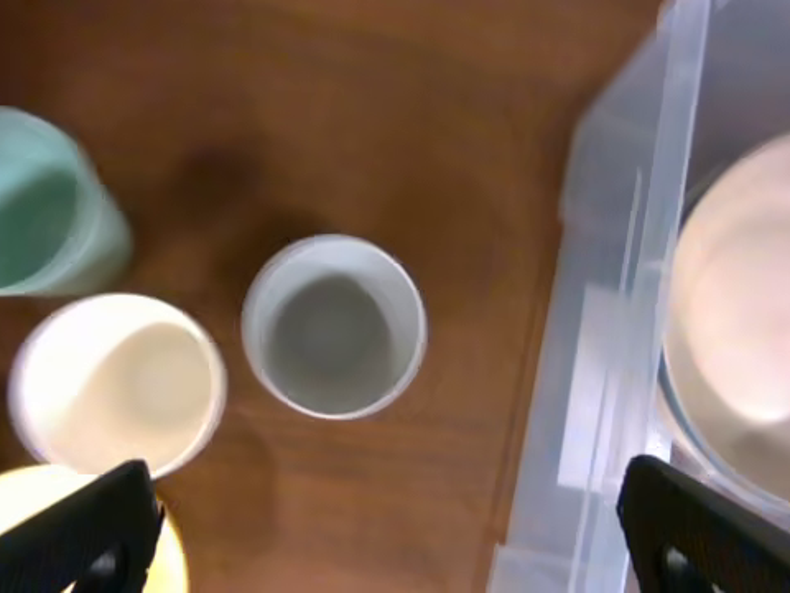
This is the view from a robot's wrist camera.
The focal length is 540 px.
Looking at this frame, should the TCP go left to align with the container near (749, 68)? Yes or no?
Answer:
no
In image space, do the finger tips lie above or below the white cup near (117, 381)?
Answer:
below
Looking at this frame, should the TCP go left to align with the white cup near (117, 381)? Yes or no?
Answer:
yes
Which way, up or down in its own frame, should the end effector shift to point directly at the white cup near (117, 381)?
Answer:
down
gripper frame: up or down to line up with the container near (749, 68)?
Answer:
up
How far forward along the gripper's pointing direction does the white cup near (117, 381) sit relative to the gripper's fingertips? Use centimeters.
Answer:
16.8 centimeters
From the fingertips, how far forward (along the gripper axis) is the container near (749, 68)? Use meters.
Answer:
0.230 meters
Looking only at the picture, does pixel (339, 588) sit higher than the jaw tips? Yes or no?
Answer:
no
